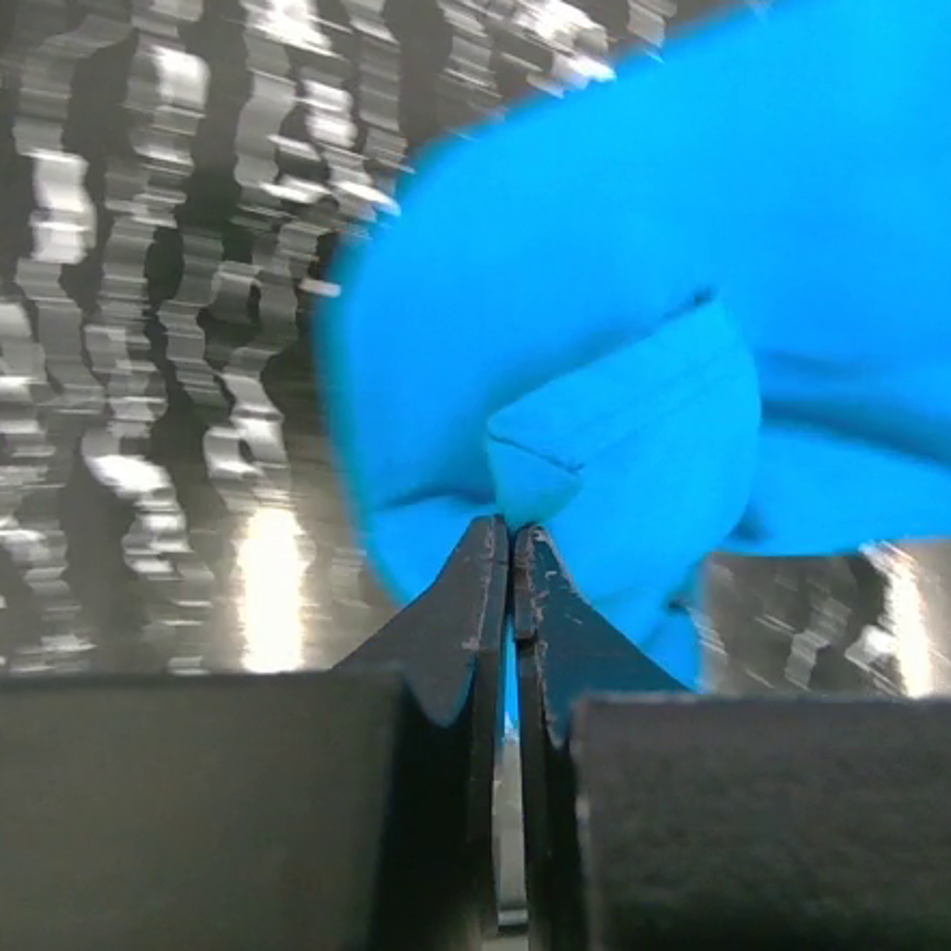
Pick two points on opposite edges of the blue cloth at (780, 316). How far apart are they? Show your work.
Actual size ≈ 25.8 cm
Edges: (700, 28), (845, 548)
Size in pixels = sqrt((845 - 700)^2 + (548 - 28)^2) = 540 px
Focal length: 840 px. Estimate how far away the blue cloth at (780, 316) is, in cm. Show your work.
Depth = focal length * actual size / size in pixels = 840 * 25.8 / 540 = 40.1 cm
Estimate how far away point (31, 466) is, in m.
0.379
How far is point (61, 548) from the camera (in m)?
0.378
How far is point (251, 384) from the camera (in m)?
0.387
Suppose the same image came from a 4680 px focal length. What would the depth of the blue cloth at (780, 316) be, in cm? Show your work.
Depth = focal length * actual size / size in pixels = 4680 * 25.8 / 540 = 223.6 cm
